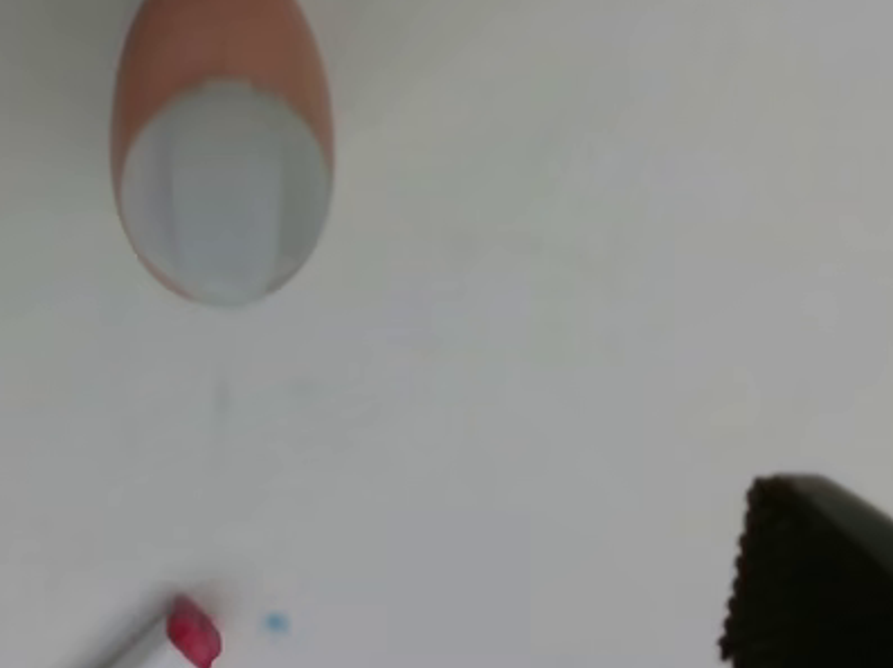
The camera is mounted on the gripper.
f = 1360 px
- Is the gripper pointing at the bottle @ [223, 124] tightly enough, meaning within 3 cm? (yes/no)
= yes
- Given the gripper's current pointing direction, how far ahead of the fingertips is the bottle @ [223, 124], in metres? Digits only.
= 0.059
